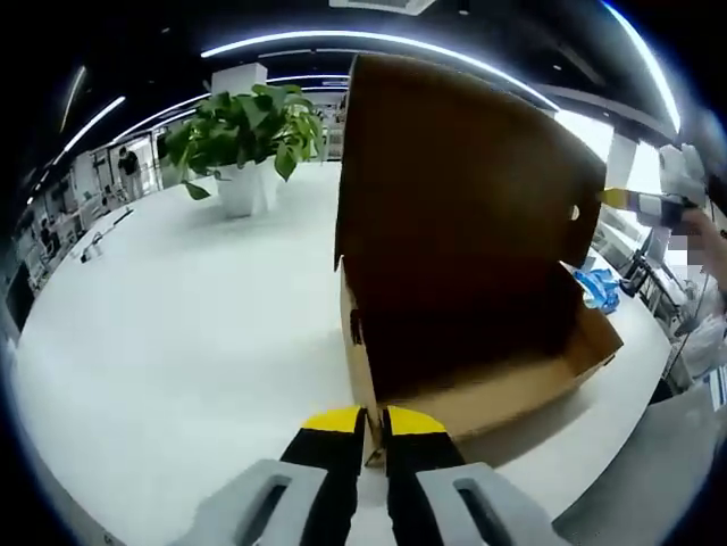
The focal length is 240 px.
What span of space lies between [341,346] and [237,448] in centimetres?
14.6

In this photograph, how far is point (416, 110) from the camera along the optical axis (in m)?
0.130

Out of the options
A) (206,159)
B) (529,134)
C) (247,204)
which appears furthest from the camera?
(247,204)

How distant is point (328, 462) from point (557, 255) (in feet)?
1.042

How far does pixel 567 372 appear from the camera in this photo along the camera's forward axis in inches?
8.68

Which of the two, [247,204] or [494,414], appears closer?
[494,414]

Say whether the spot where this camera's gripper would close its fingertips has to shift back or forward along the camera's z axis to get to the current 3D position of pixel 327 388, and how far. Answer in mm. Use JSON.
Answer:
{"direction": "forward", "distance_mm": 81}

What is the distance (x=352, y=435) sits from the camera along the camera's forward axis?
3.20 inches

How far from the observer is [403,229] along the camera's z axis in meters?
0.191

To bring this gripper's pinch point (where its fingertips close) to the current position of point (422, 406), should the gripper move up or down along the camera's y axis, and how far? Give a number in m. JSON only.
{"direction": "down", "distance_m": 0.042}

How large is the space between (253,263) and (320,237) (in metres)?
0.126

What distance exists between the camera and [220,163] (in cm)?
32.7

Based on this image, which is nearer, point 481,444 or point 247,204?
point 481,444

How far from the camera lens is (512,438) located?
172 millimetres

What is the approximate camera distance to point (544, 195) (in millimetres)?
183

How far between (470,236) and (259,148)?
1.292ft

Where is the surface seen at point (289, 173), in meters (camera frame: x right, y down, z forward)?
(-0.154, -0.219, 0.368)

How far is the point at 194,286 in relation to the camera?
28.2 centimetres

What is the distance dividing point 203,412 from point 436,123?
1.024ft

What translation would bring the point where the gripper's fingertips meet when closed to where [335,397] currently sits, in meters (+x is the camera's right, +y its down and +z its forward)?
(-0.033, 0.040, 0.075)

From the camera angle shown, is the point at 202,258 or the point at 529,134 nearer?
the point at 529,134

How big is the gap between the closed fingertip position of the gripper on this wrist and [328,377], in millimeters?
102

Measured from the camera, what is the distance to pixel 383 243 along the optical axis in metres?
0.197

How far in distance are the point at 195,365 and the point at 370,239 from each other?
22.3 cm

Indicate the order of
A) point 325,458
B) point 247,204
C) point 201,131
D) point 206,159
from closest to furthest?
point 325,458, point 201,131, point 206,159, point 247,204

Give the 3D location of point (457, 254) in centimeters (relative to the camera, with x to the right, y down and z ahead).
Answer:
(7.7, -3.9, 21.4)

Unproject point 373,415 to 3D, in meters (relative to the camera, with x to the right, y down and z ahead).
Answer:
(-0.001, 0.057, 0.104)
